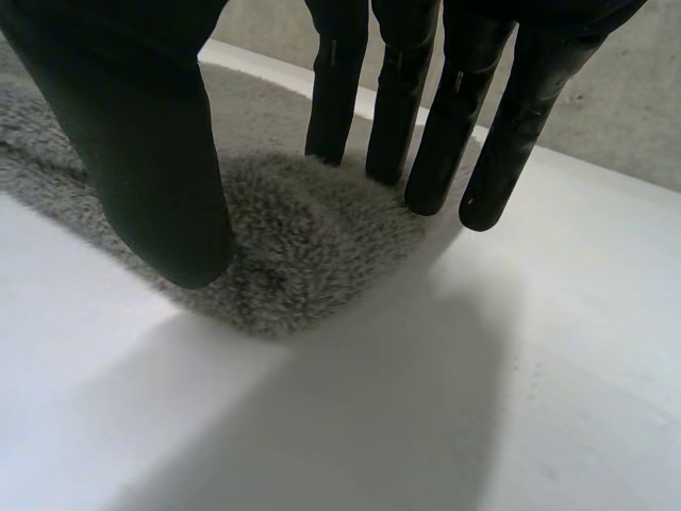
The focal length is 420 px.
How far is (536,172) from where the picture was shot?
50.7 centimetres

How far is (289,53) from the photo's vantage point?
0.786 m

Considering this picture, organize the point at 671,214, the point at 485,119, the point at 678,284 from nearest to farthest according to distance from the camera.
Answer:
1. the point at 678,284
2. the point at 671,214
3. the point at 485,119

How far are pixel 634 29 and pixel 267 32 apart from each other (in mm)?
594

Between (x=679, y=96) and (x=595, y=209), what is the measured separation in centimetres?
22.3

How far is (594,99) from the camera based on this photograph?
566 mm

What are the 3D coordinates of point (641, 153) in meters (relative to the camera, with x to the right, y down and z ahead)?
(0.410, -0.132, 0.558)

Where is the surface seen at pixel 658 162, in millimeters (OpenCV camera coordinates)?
(427, -119, 552)

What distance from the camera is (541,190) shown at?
0.465 meters

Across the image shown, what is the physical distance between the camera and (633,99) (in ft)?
1.787

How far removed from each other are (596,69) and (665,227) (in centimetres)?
24.2

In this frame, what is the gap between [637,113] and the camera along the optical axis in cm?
54.6

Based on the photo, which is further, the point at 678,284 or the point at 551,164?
the point at 551,164

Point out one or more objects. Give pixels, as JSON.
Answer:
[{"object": "towel", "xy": [310, 257]}]

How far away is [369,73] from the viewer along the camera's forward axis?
719 millimetres

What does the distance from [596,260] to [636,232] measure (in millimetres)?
100

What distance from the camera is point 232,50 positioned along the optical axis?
804 millimetres

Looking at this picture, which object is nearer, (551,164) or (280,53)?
(551,164)
